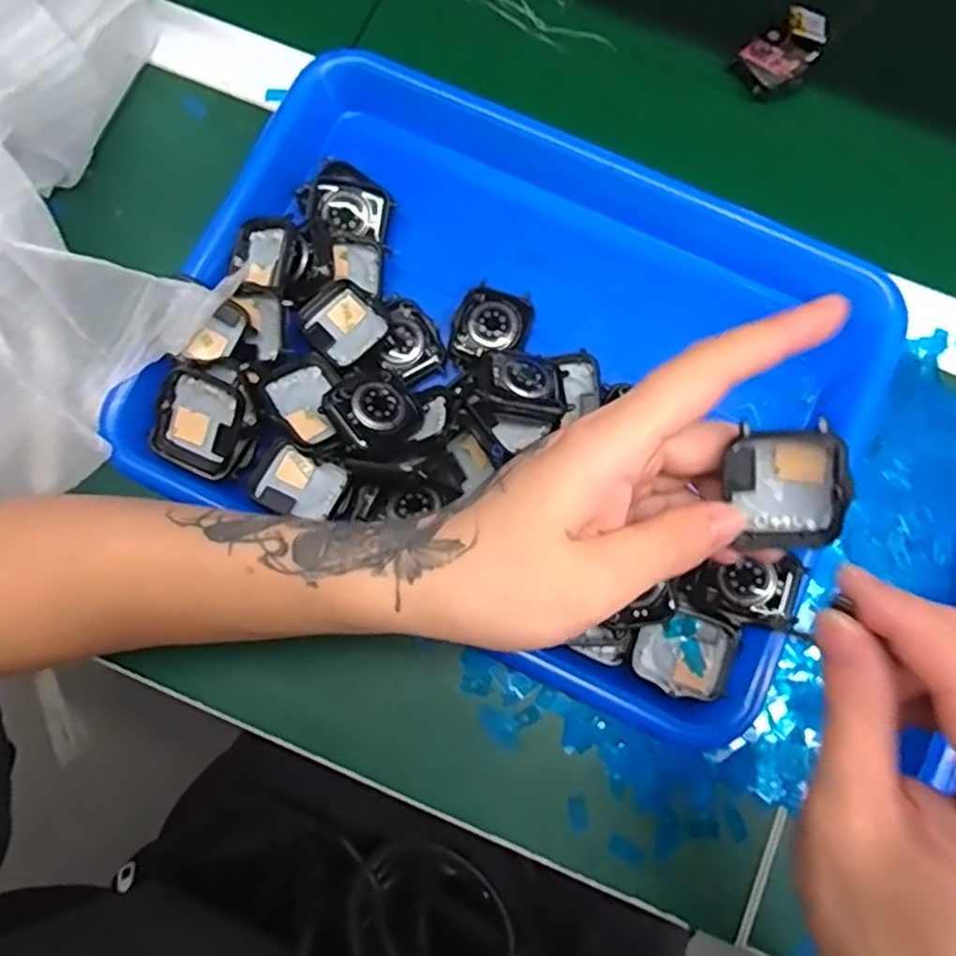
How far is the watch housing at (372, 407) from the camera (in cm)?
32.7
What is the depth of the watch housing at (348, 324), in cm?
35.0
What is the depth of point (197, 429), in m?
0.32
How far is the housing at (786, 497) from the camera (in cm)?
23.4
